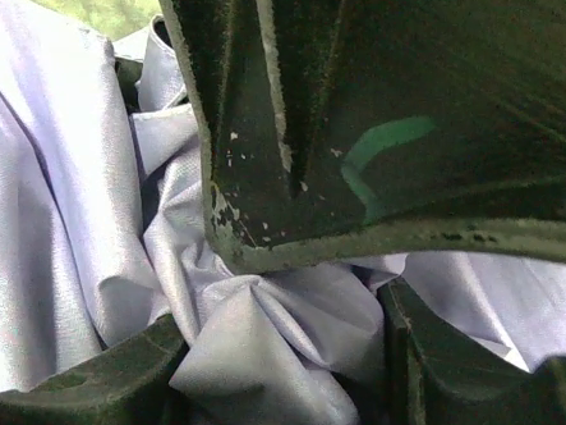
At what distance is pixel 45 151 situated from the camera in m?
0.11

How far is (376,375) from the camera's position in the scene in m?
0.11

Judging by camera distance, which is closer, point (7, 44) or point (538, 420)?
point (538, 420)

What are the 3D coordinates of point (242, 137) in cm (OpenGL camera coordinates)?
(-0.6, 1.1, -8.5)

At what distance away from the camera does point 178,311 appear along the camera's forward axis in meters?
0.10

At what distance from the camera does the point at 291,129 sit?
0.238 feet

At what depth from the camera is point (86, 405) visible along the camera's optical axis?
58 mm

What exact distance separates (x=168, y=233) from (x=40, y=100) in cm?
3.6

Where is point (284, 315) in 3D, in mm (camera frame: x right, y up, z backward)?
(0, -18, -97)

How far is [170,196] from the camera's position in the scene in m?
0.11

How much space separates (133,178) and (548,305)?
0.10 meters

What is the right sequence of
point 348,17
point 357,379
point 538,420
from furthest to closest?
point 357,379 → point 348,17 → point 538,420

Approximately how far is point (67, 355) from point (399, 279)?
0.236ft

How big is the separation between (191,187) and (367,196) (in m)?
0.05

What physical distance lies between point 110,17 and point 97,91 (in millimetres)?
45

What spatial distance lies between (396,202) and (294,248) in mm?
25

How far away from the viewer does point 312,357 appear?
0.10 metres

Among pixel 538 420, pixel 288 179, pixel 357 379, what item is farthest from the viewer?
pixel 357 379

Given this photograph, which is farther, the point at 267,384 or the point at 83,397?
the point at 267,384

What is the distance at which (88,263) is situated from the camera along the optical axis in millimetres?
108

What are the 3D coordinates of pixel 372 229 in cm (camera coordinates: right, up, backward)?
(1.1, -0.2, -6.5)

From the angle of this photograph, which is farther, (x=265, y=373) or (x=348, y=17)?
(x=265, y=373)

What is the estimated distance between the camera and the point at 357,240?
68mm
